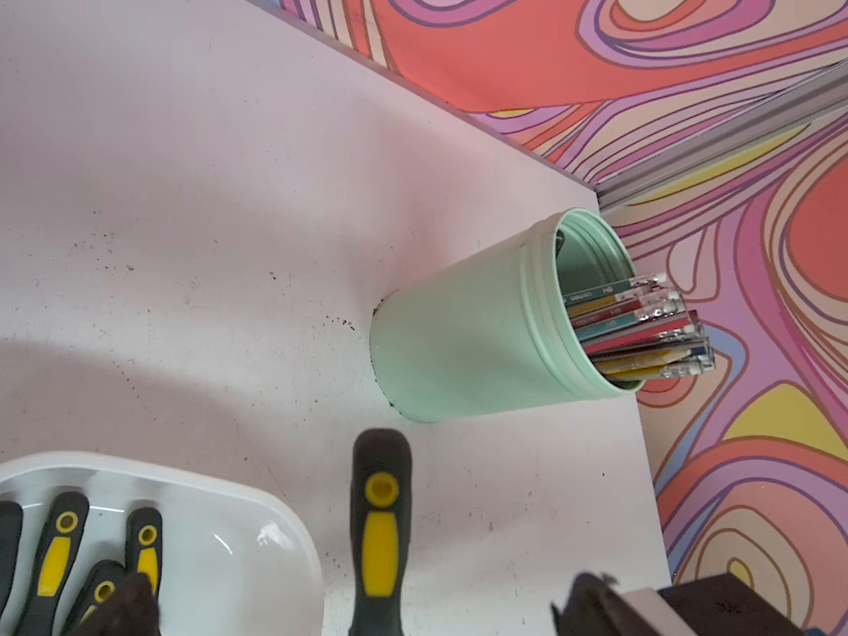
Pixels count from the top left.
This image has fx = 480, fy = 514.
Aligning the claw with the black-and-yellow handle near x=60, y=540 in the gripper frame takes 13.1cm left and 8.6cm down.
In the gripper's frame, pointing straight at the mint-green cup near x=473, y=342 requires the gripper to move down.
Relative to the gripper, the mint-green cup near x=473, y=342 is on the right.
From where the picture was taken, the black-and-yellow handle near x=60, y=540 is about 21.2cm away.
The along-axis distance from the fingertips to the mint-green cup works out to 19.3cm.
